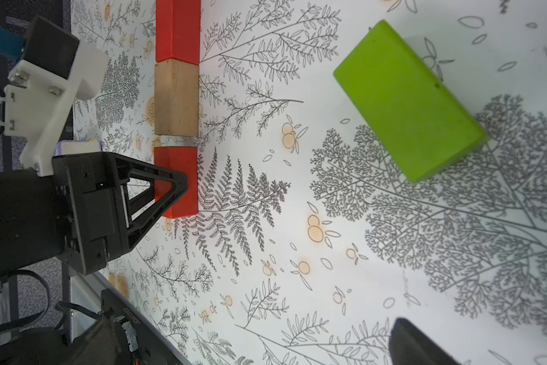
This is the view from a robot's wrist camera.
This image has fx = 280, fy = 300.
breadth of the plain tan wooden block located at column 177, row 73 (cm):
3.8
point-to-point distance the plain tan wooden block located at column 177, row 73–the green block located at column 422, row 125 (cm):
19.5
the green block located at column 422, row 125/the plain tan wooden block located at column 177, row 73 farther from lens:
plain tan wooden block
